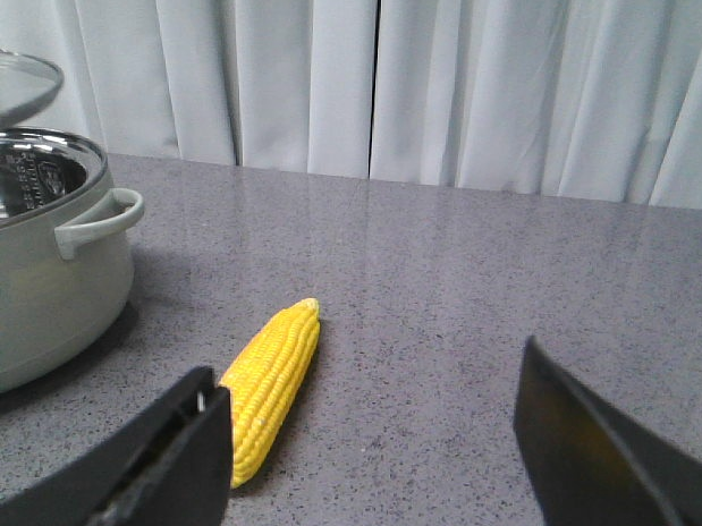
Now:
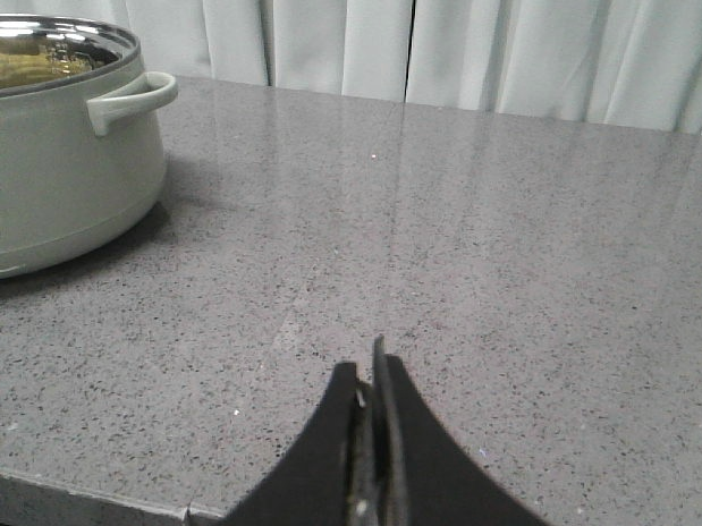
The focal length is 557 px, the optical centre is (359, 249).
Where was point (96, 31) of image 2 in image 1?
[65, 141]
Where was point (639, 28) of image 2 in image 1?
[584, 111]
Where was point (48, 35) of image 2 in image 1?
[15, 145]
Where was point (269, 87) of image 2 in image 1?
[236, 167]
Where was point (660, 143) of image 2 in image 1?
[611, 216]
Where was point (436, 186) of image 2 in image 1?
[399, 272]
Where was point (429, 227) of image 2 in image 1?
[393, 318]
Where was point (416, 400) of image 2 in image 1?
on the gripper
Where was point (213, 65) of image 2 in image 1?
[181, 146]
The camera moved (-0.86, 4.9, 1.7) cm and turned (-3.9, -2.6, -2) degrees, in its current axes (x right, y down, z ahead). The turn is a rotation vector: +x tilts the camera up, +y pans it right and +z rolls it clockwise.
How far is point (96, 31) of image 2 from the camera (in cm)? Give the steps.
Match in image 1: (65, 141)
Lens distortion: small
With the camera's turn undone = (65, 141) rotated by (3.9, 2.6, 2) degrees = (97, 94)
Shift in y = 94 - 31 = 63 px
Pixels from centre = 94 - 249 = -155 px
Depth = (focal length · move down - pixels from centre · move ahead) / shift = (557 · 4.9 - (-155) · 1.7) / 63 = (2729.3 - (-263.5)) / 63 = 2992.8 / 63 = 47.5 cm
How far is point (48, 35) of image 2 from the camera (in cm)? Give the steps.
Match in image 1: (15, 145)
Lens distortion: small
With the camera's turn undone = (15, 145) rotated by (3.9, 2.6, 2) degrees = (48, 97)
Shift in y = 97 - 35 = 62 px
Pixels from centre = 97 - 249 = -152 px
Depth = (focal length · move down - pixels from centre · move ahead) / shift = (557 · 4.9 - (-152) · 1.7) / 62 = (2729.3 - (-258.4)) / 62 = 2987.7 / 62 = 48.2 cm
